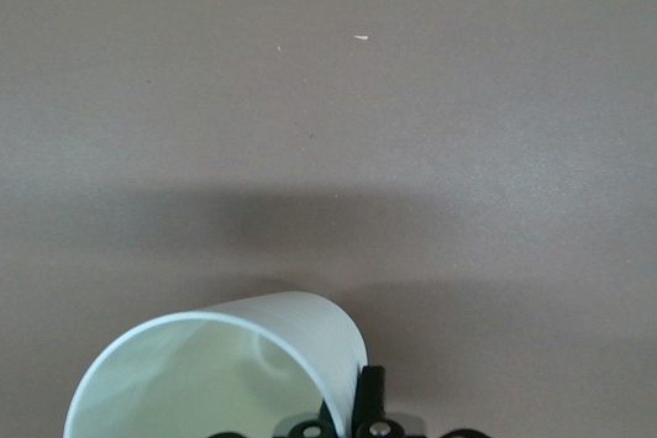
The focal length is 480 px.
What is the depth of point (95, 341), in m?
0.23
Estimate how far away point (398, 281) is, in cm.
22.6
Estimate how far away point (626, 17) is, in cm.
22.0
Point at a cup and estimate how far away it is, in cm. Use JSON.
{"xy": [243, 365], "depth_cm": 20.2}
